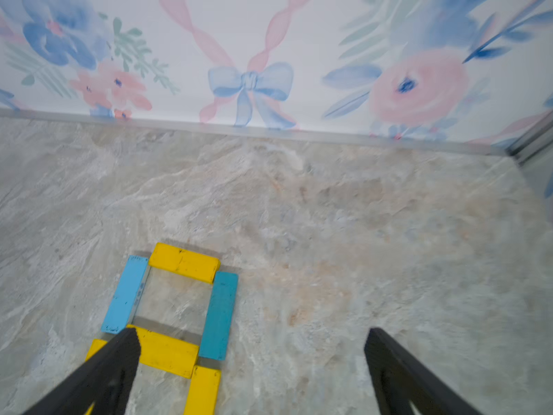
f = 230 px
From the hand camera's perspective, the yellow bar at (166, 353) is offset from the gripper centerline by 16.2 cm down.
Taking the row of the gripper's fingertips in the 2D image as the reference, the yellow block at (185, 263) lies above it.
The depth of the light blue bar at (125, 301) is 28.4 cm.
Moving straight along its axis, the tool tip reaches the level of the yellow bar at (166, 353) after 10.0 cm.
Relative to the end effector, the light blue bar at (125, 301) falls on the left.
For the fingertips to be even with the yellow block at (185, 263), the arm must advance 18.1 cm.
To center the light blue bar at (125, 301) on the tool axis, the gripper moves 16.1 cm left and 13.5 cm down.
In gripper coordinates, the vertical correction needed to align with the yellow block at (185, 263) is 10.9 cm down.
